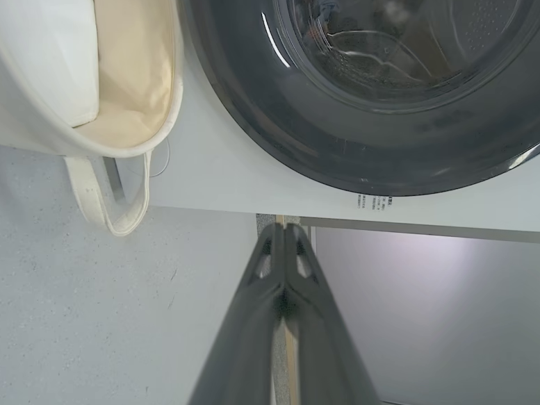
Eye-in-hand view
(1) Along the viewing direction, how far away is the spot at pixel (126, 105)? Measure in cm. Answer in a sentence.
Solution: The estimated depth of the spot at pixel (126, 105) from the camera is 39.6 cm.
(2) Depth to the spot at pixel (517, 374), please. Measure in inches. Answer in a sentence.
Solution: The spot at pixel (517, 374) lies at roughly 72.4 in from the camera.
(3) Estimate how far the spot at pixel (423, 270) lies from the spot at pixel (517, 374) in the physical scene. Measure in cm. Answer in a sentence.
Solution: The 3D distance between the spot at pixel (517, 374) and the spot at pixel (423, 270) comes to 95.0 cm.
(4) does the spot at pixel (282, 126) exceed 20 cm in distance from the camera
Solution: yep
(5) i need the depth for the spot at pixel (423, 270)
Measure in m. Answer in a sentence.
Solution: The spot at pixel (423, 270) is at a depth of 1.650 m.
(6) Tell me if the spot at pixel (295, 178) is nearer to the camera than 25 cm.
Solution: nope
